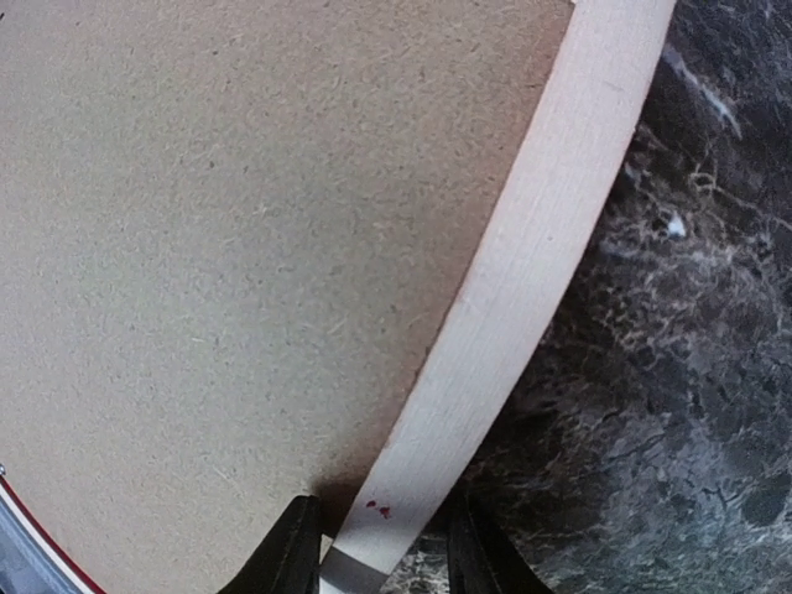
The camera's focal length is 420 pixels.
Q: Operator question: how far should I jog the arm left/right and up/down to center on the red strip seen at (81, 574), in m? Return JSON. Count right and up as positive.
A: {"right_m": -0.166, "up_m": -0.115}
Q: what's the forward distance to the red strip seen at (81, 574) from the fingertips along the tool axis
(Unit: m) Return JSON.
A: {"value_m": 0.012}
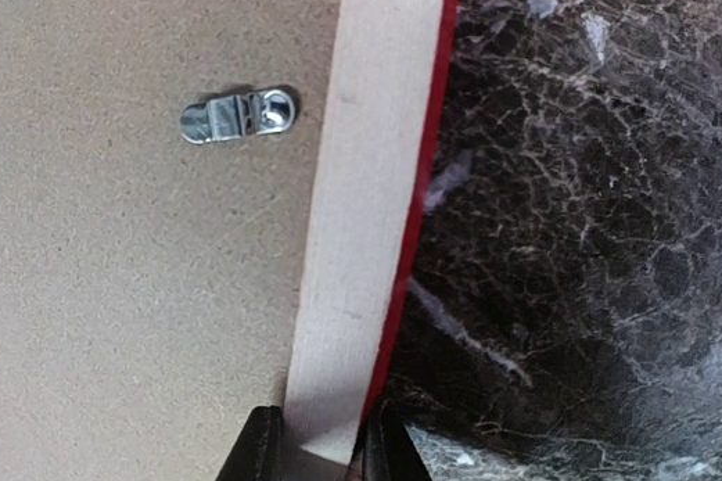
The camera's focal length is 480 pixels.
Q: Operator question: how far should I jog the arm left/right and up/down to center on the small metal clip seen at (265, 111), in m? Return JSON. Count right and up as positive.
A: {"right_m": -0.011, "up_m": 0.062}
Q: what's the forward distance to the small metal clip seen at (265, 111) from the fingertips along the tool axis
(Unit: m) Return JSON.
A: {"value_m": 0.023}
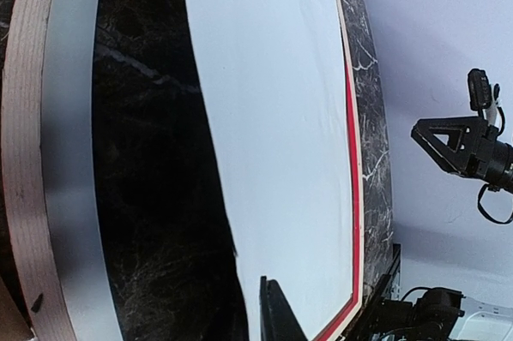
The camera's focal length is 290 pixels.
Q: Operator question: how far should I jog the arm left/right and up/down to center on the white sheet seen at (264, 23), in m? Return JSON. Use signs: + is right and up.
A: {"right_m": 0.011, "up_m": 0.078}
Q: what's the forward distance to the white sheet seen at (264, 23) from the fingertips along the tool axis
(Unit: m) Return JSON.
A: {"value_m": 0.181}
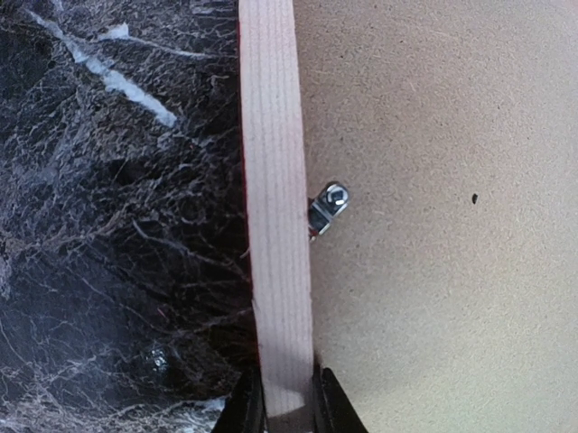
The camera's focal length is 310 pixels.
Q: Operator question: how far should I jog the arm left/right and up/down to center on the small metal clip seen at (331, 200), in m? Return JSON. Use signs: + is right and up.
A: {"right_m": 0.013, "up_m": 0.054}
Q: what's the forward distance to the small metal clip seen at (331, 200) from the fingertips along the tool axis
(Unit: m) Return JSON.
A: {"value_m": 0.023}
